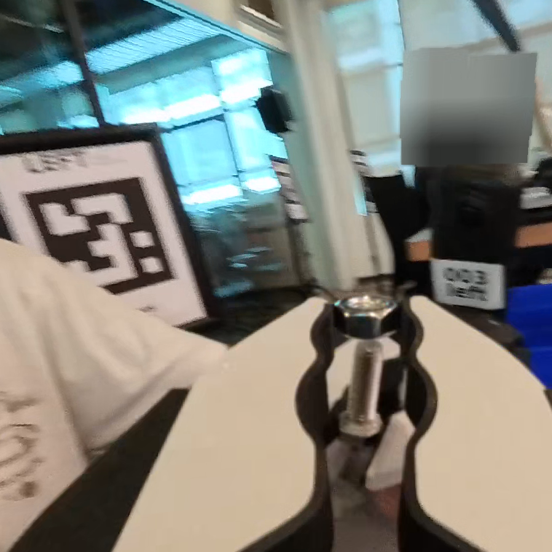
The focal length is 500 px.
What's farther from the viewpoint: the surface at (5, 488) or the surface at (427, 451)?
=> the surface at (5, 488)
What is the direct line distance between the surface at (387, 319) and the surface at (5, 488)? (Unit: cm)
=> 40.6 centimeters
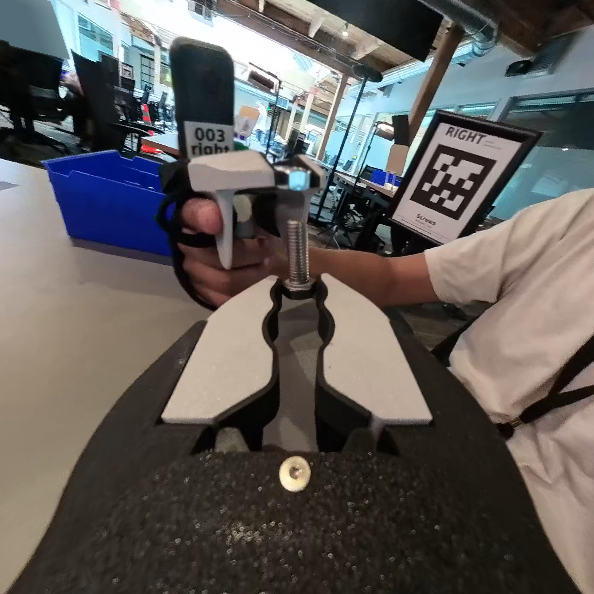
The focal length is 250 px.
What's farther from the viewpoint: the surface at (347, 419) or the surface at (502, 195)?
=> the surface at (502, 195)
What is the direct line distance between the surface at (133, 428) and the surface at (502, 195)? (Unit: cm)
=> 509.4 centimeters
